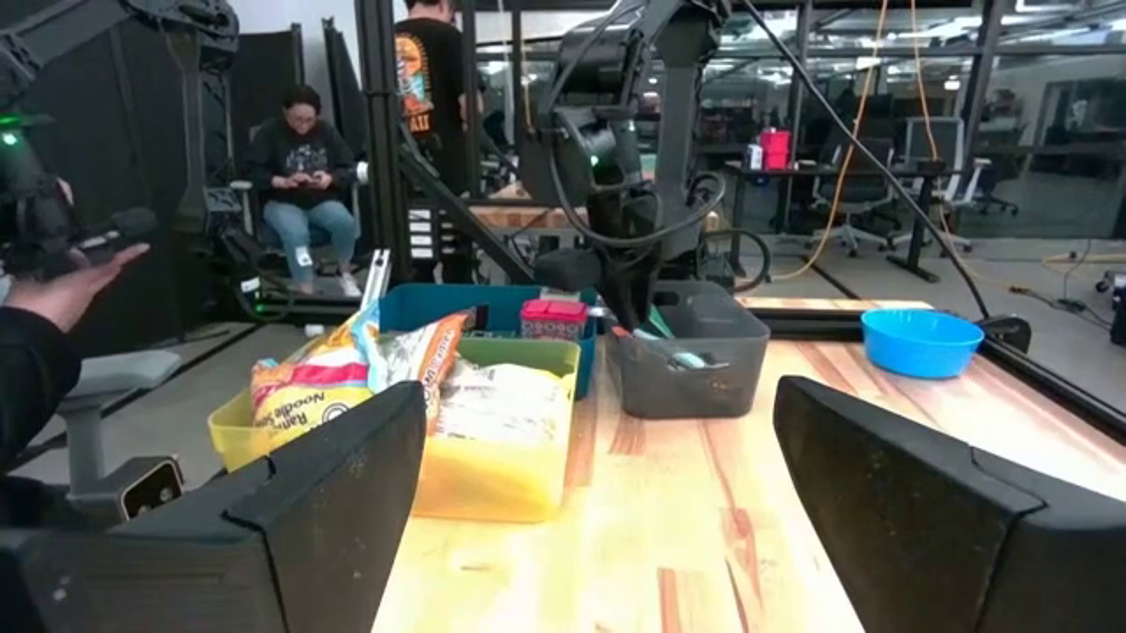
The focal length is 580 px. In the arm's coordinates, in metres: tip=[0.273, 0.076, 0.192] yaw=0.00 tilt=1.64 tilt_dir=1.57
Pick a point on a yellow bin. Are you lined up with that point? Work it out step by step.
Yellow bin: pixel (491, 484)
Spot straight below the gripper: below the picture
Error right in the picture ≈ -0.062 m
Error up in the picture ≈ 0.227 m
Picture right, in the arm's axes = (cos(yaw), sin(yaw)) = (cos(0.00), sin(0.00)) = (1.000, 0.000)
Picture up, in the arm's axes = (-sin(yaw), cos(yaw)) = (0.000, 1.000)
Move = error right × picture right + error up × picture up = -0.062 × (1.000, 0.000) + 0.227 × (0.000, 1.000) = (-0.062, 0.227) m
Target = tip + move = (0.273, 0.076) + (-0.062, 0.227) = (0.211, 0.303) m
Distance to move = √((-0.062)² + 0.227²) = 0.235 m
Lined up (within 0.02 m)? 0.235 ≥ 0.02, so no
